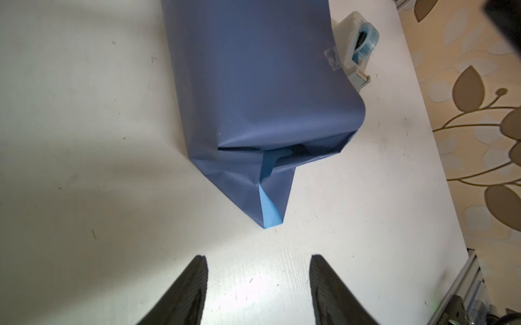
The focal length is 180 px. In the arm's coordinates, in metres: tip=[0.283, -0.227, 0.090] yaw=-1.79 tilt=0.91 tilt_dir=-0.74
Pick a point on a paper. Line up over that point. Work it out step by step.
Paper: at (254, 84)
Spot straight below the gripper: (212, 246)
Offset right in the image ≈ -0.006 m (as if seen from straight overhead; perspective puts the point's pixel right of the landing spot)
Offset up in the image ≈ 0.100 m
Image right, in the arm's axes = (cos(yaw), sin(yaw)) = (cos(-1.79), sin(-1.79)) = (-0.217, -0.976)
Image up, in the arm's axes = (-sin(yaw), cos(yaw)) = (0.976, -0.217)
Move = offset right × image right + offset up × image up = -0.006 × (-0.217, -0.976) + 0.100 × (0.976, -0.217) = (0.099, -0.016) m
Goal = tip + move = (0.283, -0.227) + (0.099, -0.016) = (0.382, -0.243) m
Length of the move = √(0.099² + (-0.016)²) = 0.100 m
Lined up before the move (within 0.02 m)? 0.100 ≥ 0.02, so no
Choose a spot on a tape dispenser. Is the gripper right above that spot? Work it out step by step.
Tape dispenser: at (355, 48)
Spot straight below the gripper: (212, 246)
Offset right in the image ≈ 0.184 m
Offset up in the image ≈ 0.254 m
Image right, in the arm's axes = (cos(yaw), sin(yaw)) = (cos(-1.79), sin(-1.79)) = (-0.217, -0.976)
Image up, in the arm's axes = (-sin(yaw), cos(yaw)) = (0.976, -0.217)
Move = offset right × image right + offset up × image up = 0.184 × (-0.217, -0.976) + 0.254 × (0.976, -0.217) = (0.208, -0.235) m
Goal = tip + move = (0.283, -0.227) + (0.208, -0.235) = (0.491, -0.462) m
Length of the move = √(0.208² + (-0.235)²) = 0.314 m
Lined up (within 0.02 m)? 0.314 ≥ 0.02, so no
